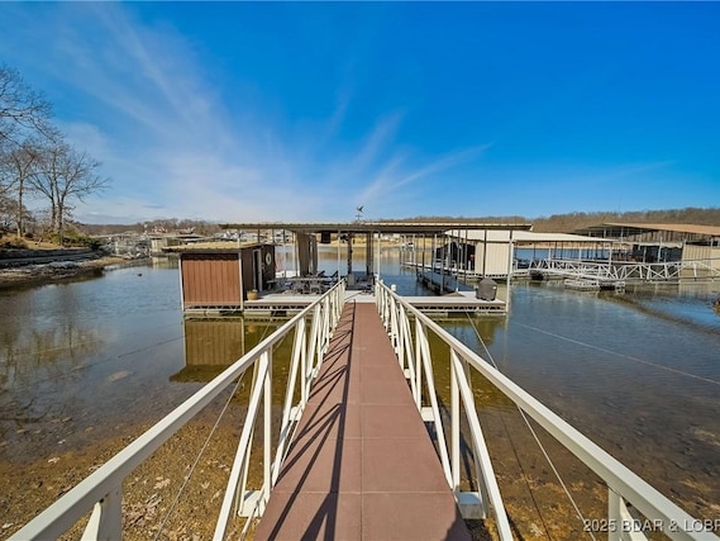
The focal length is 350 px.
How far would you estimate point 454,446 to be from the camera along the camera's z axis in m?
2.10

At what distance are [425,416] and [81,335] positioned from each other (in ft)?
33.2

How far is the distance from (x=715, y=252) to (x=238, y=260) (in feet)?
91.6

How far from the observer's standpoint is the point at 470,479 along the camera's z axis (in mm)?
3683

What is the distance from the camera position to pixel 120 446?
4.44m

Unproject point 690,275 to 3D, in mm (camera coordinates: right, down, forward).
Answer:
(19530, 312, 20497)

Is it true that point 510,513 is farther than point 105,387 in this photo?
No

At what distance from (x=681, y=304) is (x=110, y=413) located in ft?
59.1

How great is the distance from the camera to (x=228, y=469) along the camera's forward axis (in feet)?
12.9

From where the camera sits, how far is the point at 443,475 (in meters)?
2.23

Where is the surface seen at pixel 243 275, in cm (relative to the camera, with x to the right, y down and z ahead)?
(-390, 18, 1155)

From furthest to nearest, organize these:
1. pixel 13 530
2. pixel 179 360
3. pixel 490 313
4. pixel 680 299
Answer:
pixel 680 299 → pixel 490 313 → pixel 179 360 → pixel 13 530

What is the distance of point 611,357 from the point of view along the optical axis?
302 inches

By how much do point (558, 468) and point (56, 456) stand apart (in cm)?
603

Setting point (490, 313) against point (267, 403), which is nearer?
point (267, 403)

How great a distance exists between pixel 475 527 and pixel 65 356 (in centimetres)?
908

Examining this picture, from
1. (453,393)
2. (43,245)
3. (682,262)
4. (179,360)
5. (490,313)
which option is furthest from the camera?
(43,245)

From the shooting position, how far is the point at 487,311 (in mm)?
11493

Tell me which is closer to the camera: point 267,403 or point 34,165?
point 267,403

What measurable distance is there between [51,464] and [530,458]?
574cm

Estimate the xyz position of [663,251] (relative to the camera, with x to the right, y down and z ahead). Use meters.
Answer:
(21.20, -1.31, 24.19)

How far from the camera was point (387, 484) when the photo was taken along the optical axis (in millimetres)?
2150

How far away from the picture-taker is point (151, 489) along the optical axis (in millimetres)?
3576
